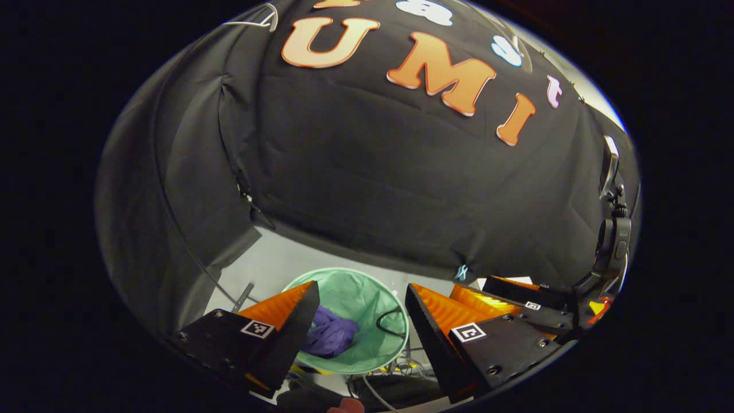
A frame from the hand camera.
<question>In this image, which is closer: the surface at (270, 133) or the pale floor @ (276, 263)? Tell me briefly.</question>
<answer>The closer one is the surface at (270, 133).</answer>
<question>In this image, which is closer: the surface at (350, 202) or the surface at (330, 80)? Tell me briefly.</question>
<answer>The closer one is the surface at (330, 80).</answer>
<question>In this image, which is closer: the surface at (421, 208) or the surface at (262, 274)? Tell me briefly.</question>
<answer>The closer one is the surface at (421, 208).</answer>
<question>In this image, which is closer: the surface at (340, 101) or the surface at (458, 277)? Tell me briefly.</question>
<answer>The closer one is the surface at (340, 101).</answer>
